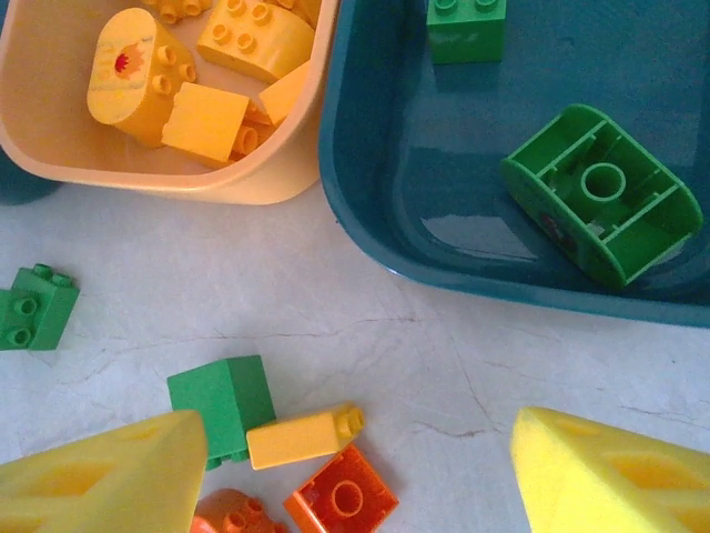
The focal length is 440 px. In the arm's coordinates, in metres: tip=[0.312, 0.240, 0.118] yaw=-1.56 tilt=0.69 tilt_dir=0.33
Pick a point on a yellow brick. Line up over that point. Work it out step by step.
Yellow brick: at (318, 433)
Spot straight below the gripper: (415, 390)
Gap right in the picture ~ -0.035 m
Gap up in the picture ~ -0.014 m
Picture right, in the arm's axes = (cos(yaw), sin(yaw)) = (cos(-1.56), sin(-1.56)) = (0.011, -1.000)
Picture up, in the arm's axes = (-sin(yaw), cos(yaw)) = (1.000, 0.011)
Move = gap right * picture right + gap up * picture up = -0.035 * (0.011, -1.000) + (-0.014) * (1.000, 0.011) = (-0.014, 0.035) m
Goal = tip + move = (0.312, 0.240) + (-0.014, 0.035) = (0.298, 0.275) m
Length of the move = sqrt((-0.014)**2 + 0.035**2) = 0.038 m
Lined up to begin with (within 0.02 m)? 0.038 >= 0.02, so no
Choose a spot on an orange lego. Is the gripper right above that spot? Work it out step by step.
Orange lego: at (346, 499)
Spot straight below the gripper: (415, 390)
Gap right in the picture ~ -0.027 m
Gap up in the picture ~ -0.042 m
Picture right, in the arm's axes = (cos(yaw), sin(yaw)) = (cos(-1.56), sin(-1.56)) = (0.011, -1.000)
Picture up, in the arm's axes = (-sin(yaw), cos(yaw)) = (1.000, 0.011)
Move = gap right * picture right + gap up * picture up = -0.027 * (0.011, -1.000) + (-0.042) * (1.000, 0.011) = (-0.042, 0.027) m
Goal = tip + move = (0.312, 0.240) + (-0.042, 0.027) = (0.270, 0.267) m
Length of the move = sqrt((-0.042)**2 + 0.027**2) = 0.050 m
Lined up (within 0.02 m)? 0.050 >= 0.02, so no
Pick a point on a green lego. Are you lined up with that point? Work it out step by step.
Green lego: at (467, 28)
Spot straight below the gripper: (415, 390)
Gap right in the picture ~ 0.031 m
Gap up in the picture ~ 0.149 m
Picture right, in the arm's axes = (cos(yaw), sin(yaw)) = (cos(-1.56), sin(-1.56)) = (0.011, -1.000)
Picture up, in the arm's axes = (-sin(yaw), cos(yaw)) = (1.000, 0.011)
Move = gap right * picture right + gap up * picture up = 0.031 * (0.011, -1.000) + 0.149 * (1.000, 0.011) = (0.149, -0.029) m
Goal = tip + move = (0.312, 0.240) + (0.149, -0.029) = (0.461, 0.211) m
Length of the move = sqrt(0.149**2 + (-0.029)**2) = 0.152 m
Lined up (within 0.02 m)? 0.152 >= 0.02, so no
